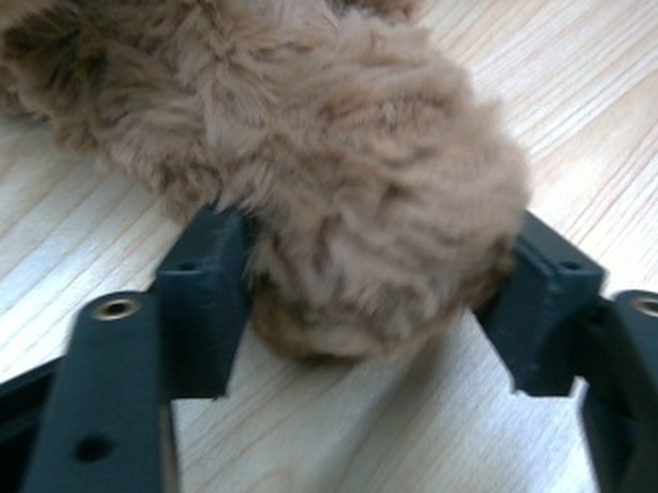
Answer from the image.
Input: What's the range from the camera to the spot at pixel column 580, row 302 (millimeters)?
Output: 74 millimetres
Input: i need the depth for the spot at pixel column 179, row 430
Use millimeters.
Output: 105 millimetres
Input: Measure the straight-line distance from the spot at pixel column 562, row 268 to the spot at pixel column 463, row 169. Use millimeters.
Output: 25 millimetres
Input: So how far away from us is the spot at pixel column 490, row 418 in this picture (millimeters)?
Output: 106 millimetres
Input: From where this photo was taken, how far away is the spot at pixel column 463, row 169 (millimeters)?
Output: 84 millimetres
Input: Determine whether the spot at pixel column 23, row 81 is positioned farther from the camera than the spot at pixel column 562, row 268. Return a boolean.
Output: True
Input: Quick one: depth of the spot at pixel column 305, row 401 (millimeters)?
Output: 107 millimetres
